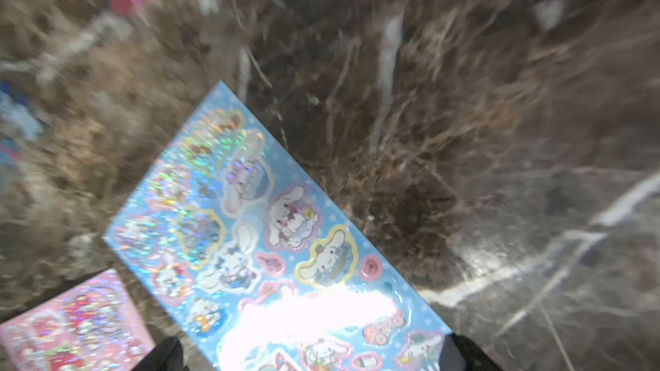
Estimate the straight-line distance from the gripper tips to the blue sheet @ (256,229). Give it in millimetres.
47 millimetres
